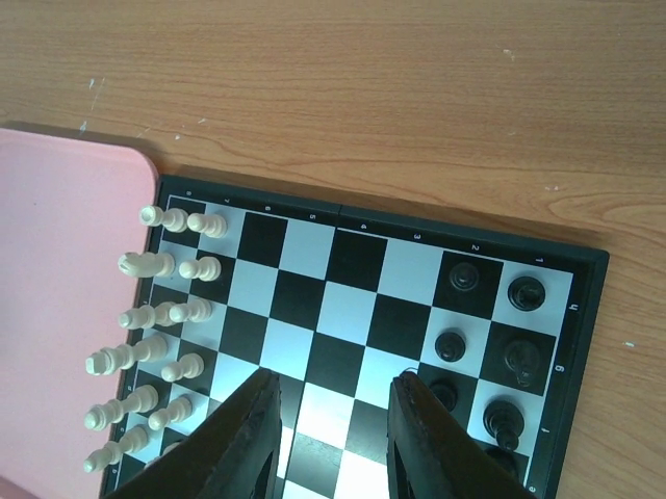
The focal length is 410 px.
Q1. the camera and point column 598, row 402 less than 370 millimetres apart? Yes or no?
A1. Yes.

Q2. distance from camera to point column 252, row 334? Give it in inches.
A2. About 10 inches.

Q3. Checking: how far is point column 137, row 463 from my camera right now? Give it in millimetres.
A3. I'd say 290 millimetres.

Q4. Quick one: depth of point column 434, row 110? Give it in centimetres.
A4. Roughly 24 centimetres.

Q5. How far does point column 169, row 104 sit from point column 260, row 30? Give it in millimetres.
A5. Around 90 millimetres, point to point.

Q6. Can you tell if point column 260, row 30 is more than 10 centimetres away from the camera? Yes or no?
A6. Yes.

